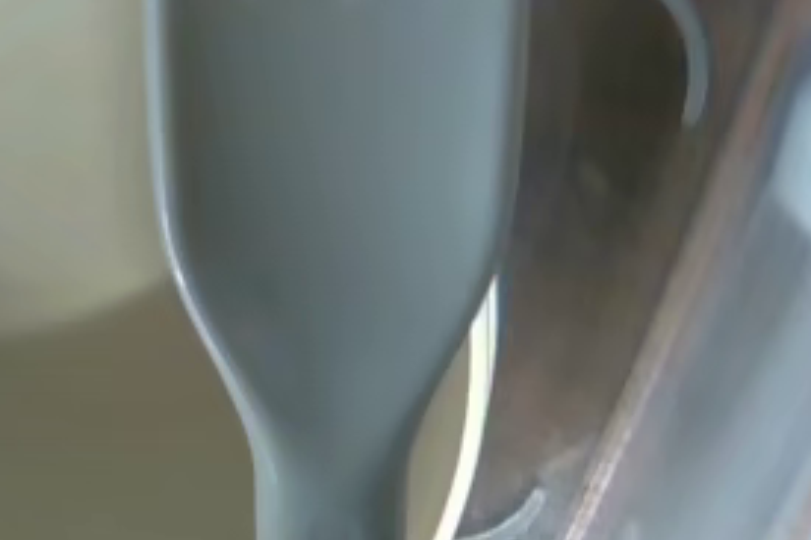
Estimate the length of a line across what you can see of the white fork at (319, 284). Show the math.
Real size ≈ 2.8 cm
Opposite edges: (181, 284), (488, 284)
Size in the image = 488 − 181 = 307 px
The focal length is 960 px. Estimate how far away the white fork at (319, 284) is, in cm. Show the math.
Depth = focal length × real size / size in the image = 960 × 2.8 / 307 = 8.8 cm
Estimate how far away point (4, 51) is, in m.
0.201
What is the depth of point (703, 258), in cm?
19.7
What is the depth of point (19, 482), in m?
0.200
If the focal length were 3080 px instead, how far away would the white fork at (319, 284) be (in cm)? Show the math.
Depth = focal length × real size / size in the image = 3080 × 2.8 / 307 = 28.1 cm
